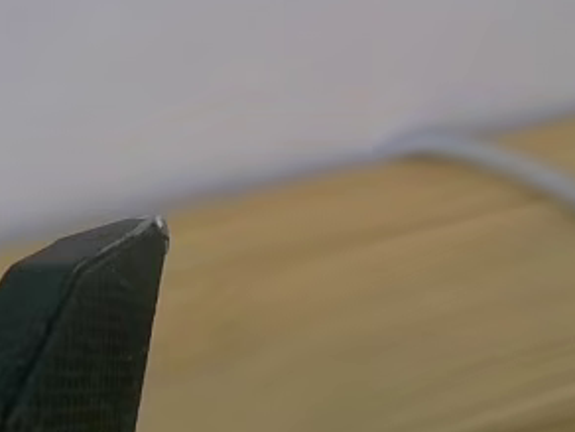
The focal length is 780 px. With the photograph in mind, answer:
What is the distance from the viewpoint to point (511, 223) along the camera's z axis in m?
0.243

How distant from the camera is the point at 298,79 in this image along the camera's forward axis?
234mm

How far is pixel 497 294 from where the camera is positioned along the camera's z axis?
0.230 meters

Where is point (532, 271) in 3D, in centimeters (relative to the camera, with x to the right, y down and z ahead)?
(7.4, 1.7, 23.3)

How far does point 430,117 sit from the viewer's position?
25.6 cm

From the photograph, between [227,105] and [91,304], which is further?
[227,105]

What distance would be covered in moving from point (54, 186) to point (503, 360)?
0.473 ft

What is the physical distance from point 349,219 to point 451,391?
2.54 inches

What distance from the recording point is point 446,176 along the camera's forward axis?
0.255 metres

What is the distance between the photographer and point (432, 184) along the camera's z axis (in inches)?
10.02

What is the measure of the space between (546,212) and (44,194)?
157mm

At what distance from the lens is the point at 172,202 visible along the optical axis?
10.26 inches

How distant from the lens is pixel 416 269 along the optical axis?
0.238 m

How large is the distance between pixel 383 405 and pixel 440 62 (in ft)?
0.342

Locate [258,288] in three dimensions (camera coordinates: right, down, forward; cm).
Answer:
(-0.9, 2.2, 23.9)

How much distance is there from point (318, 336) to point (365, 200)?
5.0cm

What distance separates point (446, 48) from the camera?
23.5 cm

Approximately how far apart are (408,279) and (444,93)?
0.203 feet

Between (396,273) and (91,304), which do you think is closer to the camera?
(91,304)

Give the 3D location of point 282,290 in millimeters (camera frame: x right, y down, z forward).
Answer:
(-2, 22, 238)
